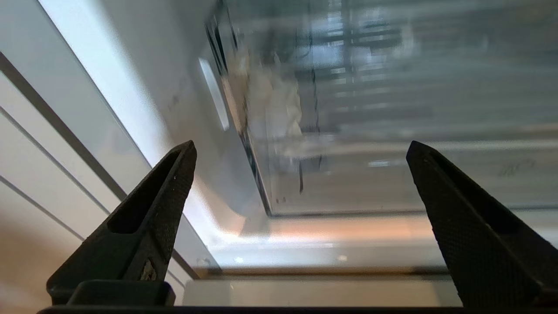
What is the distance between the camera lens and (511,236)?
0.236 feet

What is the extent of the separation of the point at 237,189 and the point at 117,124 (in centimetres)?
8.9

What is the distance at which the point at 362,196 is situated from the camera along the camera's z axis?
8.24 inches

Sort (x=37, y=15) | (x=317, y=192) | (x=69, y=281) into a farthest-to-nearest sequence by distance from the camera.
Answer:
(x=317, y=192)
(x=37, y=15)
(x=69, y=281)

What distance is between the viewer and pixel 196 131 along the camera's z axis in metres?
0.166

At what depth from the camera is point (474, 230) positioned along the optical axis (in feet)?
0.257

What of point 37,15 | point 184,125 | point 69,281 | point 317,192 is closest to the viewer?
point 69,281

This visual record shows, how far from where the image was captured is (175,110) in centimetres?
14.7

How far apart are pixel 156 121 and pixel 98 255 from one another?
0.087 m

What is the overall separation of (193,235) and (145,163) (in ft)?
0.257

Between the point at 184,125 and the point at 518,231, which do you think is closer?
the point at 518,231

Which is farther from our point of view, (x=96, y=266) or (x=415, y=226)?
(x=415, y=226)

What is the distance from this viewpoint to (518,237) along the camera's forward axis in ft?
0.233

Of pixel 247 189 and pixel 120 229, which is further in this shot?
pixel 247 189

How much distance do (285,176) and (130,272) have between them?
5.84 inches

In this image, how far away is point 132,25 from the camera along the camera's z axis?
116mm

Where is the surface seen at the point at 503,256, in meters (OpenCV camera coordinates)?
(0.055, 0.024, 0.068)

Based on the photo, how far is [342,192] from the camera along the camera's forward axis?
0.212m

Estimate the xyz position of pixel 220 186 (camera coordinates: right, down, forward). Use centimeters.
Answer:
(-4.1, 2.0, 19.5)

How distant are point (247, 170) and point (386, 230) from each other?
0.354 feet

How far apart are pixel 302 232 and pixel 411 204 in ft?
0.270

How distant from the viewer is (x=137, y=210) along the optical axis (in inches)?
3.31

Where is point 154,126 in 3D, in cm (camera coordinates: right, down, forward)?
(-6.5, -1.6, 14.3)
